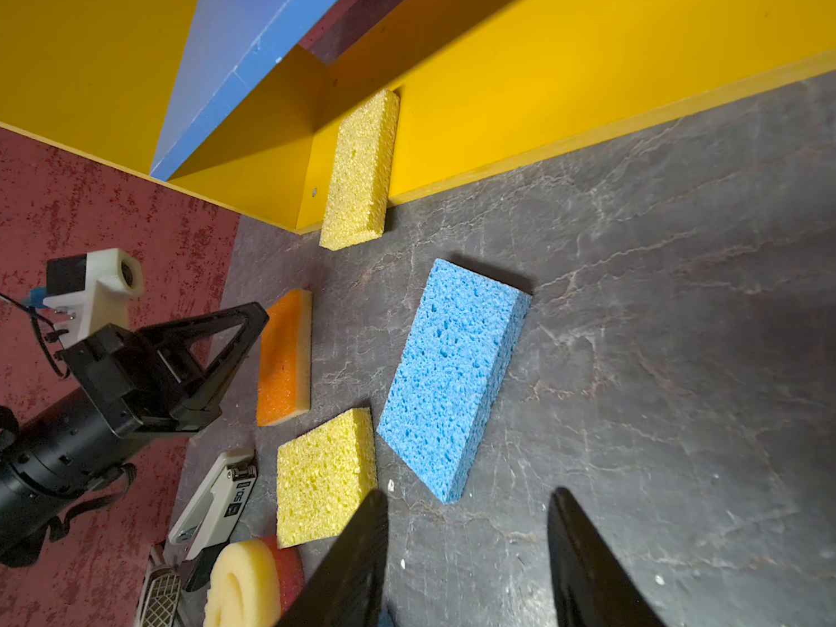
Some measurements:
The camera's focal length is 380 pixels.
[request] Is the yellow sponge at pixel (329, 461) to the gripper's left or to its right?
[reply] Left
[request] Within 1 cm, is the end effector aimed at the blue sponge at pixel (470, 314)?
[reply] No
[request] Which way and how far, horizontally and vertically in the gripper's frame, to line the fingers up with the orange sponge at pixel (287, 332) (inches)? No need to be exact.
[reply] 7 in left and 4 in down
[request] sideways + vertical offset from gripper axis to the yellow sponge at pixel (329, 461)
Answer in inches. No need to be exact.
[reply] 4 in left and 6 in down
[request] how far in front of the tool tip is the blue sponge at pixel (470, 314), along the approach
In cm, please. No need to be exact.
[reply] ~14 cm
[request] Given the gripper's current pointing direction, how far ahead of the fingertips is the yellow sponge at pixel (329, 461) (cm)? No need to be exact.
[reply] ~14 cm
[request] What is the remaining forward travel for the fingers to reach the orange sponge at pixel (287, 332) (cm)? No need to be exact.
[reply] ~25 cm
